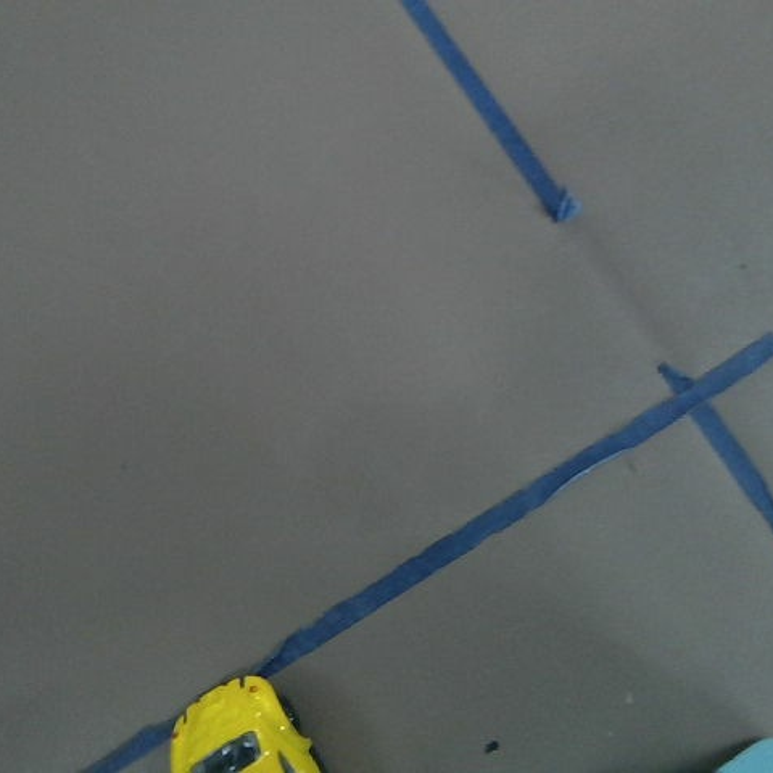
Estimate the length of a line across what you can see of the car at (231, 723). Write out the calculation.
Actual size ≈ 4.6 cm
Opposite edges: (176, 723), (297, 723)
Size in pixels = 297 − 176 = 121 px
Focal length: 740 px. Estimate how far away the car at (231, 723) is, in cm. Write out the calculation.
Distance from the camera = focal length × actual size ÷ size in pixels = 740 × 4.6 ÷ 121 = 28.1 cm
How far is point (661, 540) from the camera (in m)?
0.303
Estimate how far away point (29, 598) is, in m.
0.299
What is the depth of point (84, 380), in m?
0.313
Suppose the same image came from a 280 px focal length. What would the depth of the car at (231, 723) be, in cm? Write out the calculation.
Distance from the camera = focal length × actual size ÷ size in pixels = 280 × 4.6 ÷ 121 = 10.6 cm
